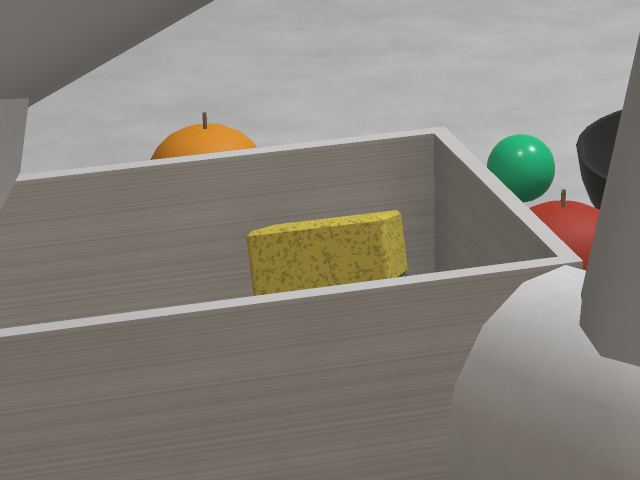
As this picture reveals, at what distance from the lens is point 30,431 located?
1.059 m

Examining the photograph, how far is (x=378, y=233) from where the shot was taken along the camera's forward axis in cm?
112.7

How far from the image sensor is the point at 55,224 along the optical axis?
4.050 feet

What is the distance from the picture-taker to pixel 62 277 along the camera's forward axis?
124.6cm

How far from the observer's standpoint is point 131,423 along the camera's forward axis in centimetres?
107.2

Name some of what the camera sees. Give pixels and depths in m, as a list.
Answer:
- sponge (327, 252): 1.130 m

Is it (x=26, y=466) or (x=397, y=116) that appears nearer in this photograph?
(x=26, y=466)

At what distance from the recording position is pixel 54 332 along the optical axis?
104.6 cm

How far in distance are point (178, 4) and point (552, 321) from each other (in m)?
0.190

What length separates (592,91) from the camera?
1715 millimetres

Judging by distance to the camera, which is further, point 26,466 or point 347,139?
point 347,139

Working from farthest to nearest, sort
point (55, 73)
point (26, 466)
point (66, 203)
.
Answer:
point (66, 203) → point (26, 466) → point (55, 73)

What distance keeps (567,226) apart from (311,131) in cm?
38.0

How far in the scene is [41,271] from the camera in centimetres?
124.1

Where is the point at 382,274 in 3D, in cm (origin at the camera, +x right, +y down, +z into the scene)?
(2.9, 1.6, 112.8)

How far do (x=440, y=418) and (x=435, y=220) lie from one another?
20.0cm

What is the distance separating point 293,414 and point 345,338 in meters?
0.042

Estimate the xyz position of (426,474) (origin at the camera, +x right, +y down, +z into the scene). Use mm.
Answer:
(50, 109, 1123)
